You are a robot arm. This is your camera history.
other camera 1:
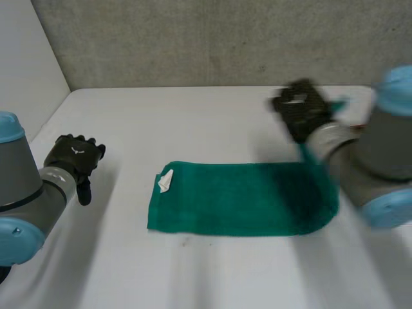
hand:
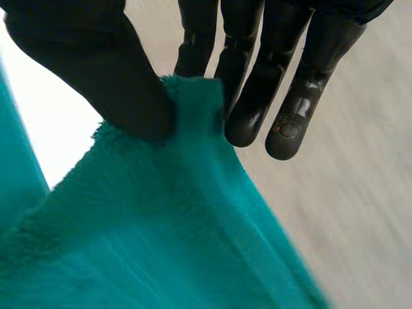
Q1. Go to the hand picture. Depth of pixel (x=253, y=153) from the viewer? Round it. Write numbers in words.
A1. sixty-two centimetres

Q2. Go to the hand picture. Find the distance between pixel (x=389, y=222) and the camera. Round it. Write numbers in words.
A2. fifty-one centimetres

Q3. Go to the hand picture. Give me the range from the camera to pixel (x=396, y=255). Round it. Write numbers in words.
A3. fifty centimetres

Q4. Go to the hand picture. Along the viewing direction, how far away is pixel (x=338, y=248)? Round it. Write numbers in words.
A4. fifty-four centimetres

